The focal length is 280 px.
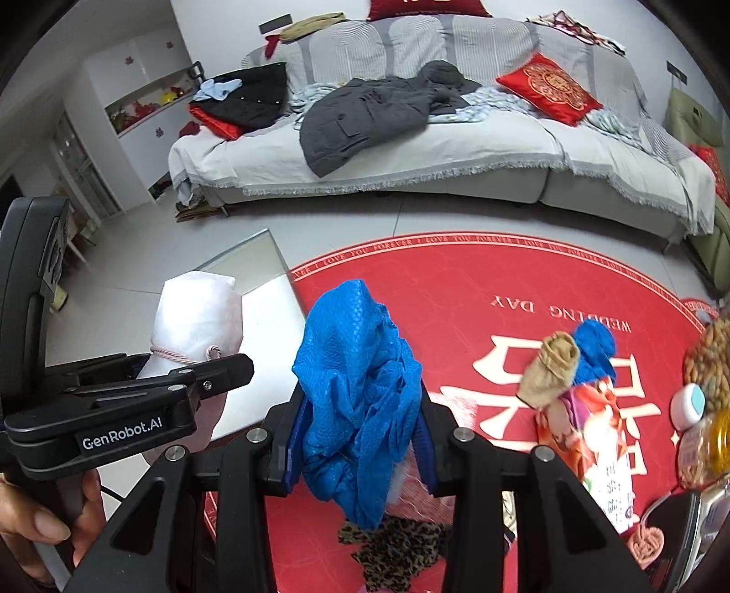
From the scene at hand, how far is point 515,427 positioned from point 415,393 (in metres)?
0.255

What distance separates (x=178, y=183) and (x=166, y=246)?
55.9 centimetres

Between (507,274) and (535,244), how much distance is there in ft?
0.345

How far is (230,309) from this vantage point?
15.3 centimetres

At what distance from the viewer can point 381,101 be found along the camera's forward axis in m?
0.811

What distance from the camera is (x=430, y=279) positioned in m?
0.404

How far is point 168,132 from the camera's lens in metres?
2.191

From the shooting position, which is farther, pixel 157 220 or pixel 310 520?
pixel 157 220

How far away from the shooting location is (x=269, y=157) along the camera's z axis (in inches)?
41.24

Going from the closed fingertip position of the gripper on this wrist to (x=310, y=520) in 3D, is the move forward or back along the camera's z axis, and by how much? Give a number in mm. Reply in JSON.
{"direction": "forward", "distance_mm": 106}

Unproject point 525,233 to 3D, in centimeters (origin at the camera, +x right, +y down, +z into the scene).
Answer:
(70.2, -33.0, 99.1)

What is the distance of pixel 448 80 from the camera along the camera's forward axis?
34.49 inches

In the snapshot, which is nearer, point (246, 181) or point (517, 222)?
point (517, 222)

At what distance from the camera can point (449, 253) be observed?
0.427m

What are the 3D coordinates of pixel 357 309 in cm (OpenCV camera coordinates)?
(0.0, -0.1, 8.3)

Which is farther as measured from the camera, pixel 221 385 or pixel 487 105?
pixel 487 105

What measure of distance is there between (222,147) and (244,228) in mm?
481

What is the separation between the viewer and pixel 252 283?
452mm

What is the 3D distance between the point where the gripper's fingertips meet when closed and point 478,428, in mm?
212

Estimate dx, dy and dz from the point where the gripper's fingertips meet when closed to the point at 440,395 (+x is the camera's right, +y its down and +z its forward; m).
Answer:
(0.094, 0.058, 0.173)

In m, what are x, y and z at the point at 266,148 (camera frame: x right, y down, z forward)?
(-0.397, -0.715, 1.032)

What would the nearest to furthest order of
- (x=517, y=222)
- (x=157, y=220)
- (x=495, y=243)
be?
(x=495, y=243), (x=517, y=222), (x=157, y=220)

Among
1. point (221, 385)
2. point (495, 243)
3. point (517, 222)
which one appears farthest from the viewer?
point (517, 222)

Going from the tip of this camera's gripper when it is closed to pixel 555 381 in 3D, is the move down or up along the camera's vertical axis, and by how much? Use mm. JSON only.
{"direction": "down", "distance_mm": 36}

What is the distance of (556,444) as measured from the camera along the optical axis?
0.622 feet

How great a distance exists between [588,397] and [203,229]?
1.917 m

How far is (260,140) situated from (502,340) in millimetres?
1250
